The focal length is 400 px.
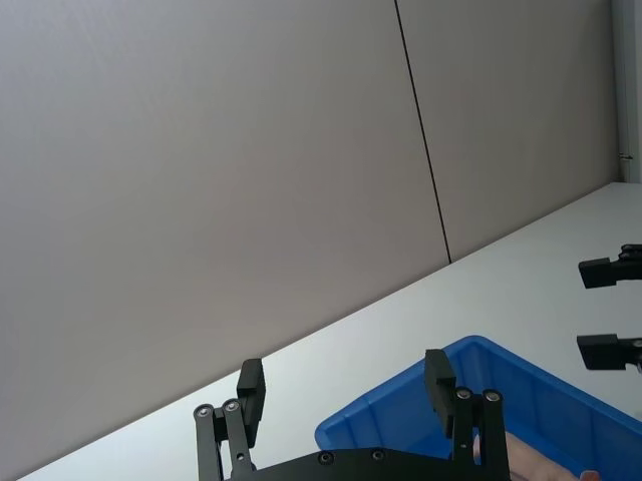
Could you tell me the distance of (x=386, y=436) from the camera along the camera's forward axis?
1.105 ft

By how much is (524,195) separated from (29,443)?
809 mm

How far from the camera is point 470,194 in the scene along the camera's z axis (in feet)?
2.159

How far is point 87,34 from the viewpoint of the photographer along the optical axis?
41.6 cm

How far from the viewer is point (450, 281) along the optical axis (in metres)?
0.610

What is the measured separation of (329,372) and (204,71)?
39.4 centimetres

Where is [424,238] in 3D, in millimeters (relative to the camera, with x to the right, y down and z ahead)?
(165, 7, 639)

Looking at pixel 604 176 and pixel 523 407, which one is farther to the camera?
pixel 604 176

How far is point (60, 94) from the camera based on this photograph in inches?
16.38

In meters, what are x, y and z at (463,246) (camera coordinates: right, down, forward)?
(0.241, 0.019, 0.674)

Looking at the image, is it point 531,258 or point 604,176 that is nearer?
point 531,258

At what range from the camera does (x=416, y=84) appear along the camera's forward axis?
58.0cm

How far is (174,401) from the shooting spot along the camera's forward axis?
0.519m

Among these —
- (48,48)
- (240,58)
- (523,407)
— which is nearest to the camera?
(523,407)

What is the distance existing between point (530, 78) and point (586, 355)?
592 millimetres

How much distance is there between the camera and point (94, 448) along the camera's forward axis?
46.7cm

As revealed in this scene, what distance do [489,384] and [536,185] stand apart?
0.481m

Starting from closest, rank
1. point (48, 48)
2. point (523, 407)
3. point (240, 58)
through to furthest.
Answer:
point (523, 407) < point (48, 48) < point (240, 58)

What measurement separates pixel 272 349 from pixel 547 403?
0.363m

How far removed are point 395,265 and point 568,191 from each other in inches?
15.58

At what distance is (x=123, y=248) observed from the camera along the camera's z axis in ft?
1.522

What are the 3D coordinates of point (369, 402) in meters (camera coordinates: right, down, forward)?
(0.039, 0.139, 0.326)

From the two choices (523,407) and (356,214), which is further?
(356,214)
